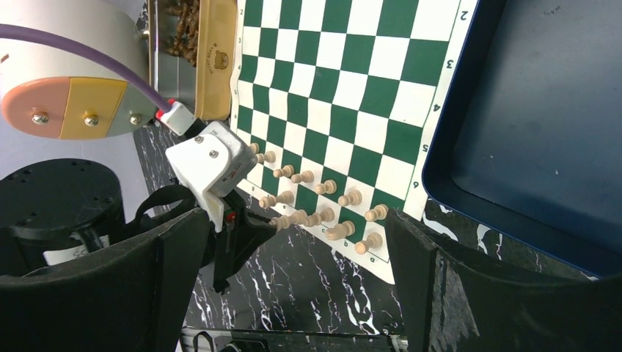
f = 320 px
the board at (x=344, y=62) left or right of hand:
Right.
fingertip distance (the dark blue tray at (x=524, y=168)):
19.3 cm.
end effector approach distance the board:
22.9 cm.
